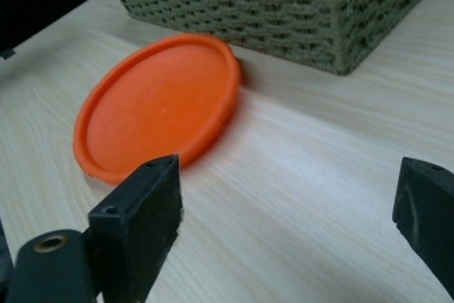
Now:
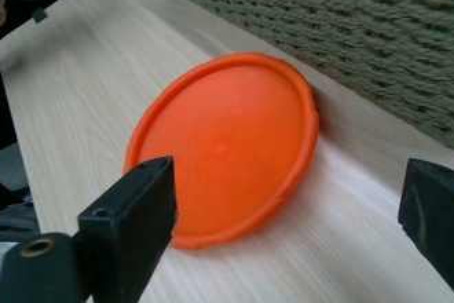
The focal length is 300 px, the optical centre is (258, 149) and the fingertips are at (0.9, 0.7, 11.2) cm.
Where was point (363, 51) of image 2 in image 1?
[264, 12]
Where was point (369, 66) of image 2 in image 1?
[271, 24]
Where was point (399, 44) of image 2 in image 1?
out of view
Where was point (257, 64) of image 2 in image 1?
[189, 41]
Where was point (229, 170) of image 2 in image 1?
[169, 125]
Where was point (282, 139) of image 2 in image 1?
[211, 91]
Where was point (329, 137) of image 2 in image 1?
[250, 87]
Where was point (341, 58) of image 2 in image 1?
[254, 25]
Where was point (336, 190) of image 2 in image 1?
[257, 122]
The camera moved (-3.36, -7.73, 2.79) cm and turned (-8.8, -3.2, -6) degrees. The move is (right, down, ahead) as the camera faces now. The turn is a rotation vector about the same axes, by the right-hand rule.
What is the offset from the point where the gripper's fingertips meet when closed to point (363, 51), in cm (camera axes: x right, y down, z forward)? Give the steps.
Match in image 1: (264, 12)
Lens distortion: small
Corrected for the turn = (264, 12) rotated by (8.8, 3.2, 6) degrees = (300, -47)
Parallax in y = -47 − 51 = -98 px
Pixels from centre = -47 − 149 = -196 px
Depth = (focal length × move down − pixels from centre × move ahead) ÷ parallax = (300 × (-7.73) − (-196) × 2.79) ÷ (-98) = (-2319 − (-546.84)) ÷ (-98) = -1772.16 ÷ (-98) = 18.1 cm
Right of the camera = (x − centre x) × depth ÷ focal length = (363 − 258) × 18.1 ÷ 300 = 6.3 cm
Down from the camera = (y − centre y) × depth ÷ focal length = (51 − 149) × 18.1 ÷ 300 = -5.9 cm
From the fingertips = (right, down, depth) − fingertips = (6.3, -5.9, 18.1) − (0.9, 0.7, 11.2) = (5.4, -6.6, 6.9) cm
Would closing now pinch that exact spot? no
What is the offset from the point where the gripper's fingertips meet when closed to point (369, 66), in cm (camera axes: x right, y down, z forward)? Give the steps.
Match in image 1: (271, 24)
Lens distortion: small
Corrected for the turn = (271, 24) rotated by (8.8, 3.2, 6) degrees = (306, -32)
Parallax in y = -32 − 66 = -98 px
Pixels from centre = -32 − 149 = -181 px
Depth = (focal length × move down − pixels from centre × move ahead) ÷ parallax = (300 × (-7.73) − (-181) × 2.79) ÷ (-98) = (-2319 − (-504.99)) ÷ (-98) = -1814.01 ÷ (-98) = 18.5 cm
Right of the camera = (x − centre x) × depth ÷ focal length = (369 − 258) × 18.5 ÷ 300 = 6.8 cm
Down from the camera = (y − centre y) × depth ÷ focal length = (66 − 149) × 18.5 ÷ 300 = -5.1 cm
From the fingertips = (right, down, depth) − fingertips = (6.8, -5.1, 18.5) − (0.9, 0.7, 11.2) = (5.9, -5.8, 7.3) cm
Would closing now pinch that exact spot? no
